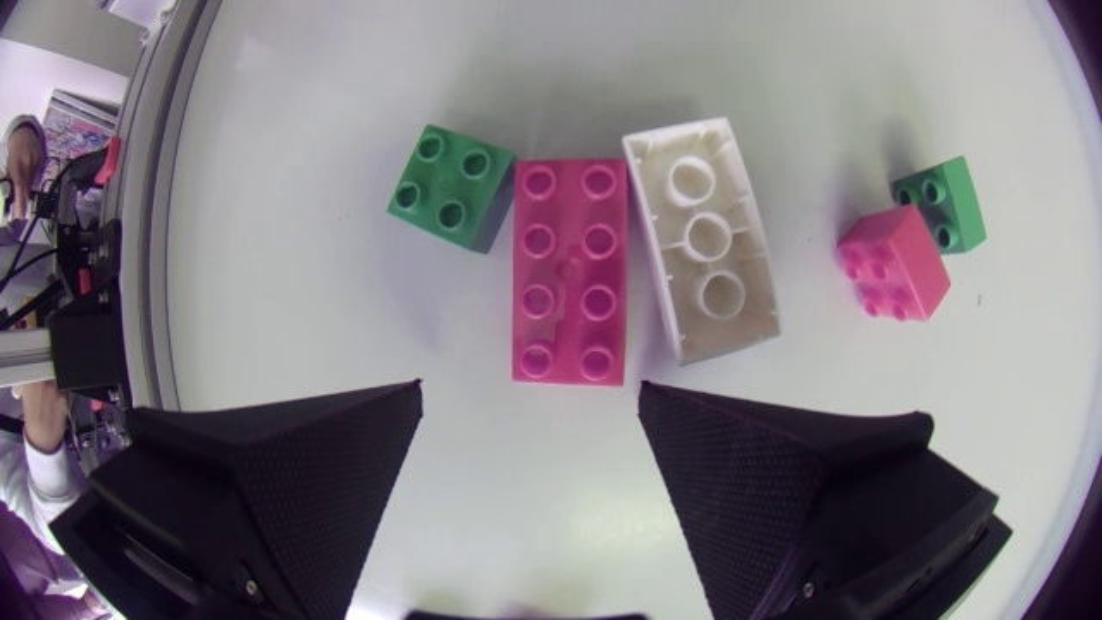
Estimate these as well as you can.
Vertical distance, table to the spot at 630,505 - 0.0cm.
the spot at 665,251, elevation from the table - 2.0cm.
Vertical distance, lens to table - 12.3cm.
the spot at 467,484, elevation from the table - 0.0cm.
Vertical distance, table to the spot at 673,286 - 2.1cm.
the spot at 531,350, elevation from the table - 2.2cm.
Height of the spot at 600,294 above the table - 2.1cm.
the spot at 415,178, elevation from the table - 1.7cm.
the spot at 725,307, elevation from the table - 2.0cm.
